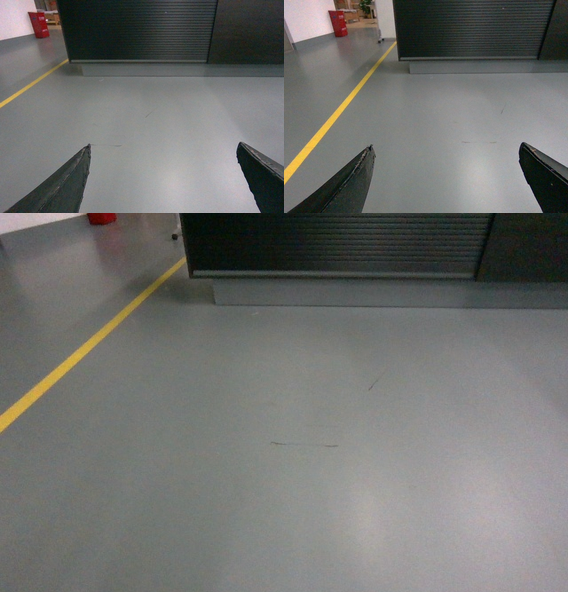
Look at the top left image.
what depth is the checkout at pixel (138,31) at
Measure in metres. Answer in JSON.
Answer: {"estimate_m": 1.557}
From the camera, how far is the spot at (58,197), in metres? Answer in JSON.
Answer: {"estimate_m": 0.069}
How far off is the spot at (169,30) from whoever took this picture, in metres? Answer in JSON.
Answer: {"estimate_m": 1.561}
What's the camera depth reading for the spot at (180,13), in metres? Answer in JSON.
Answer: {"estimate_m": 1.502}
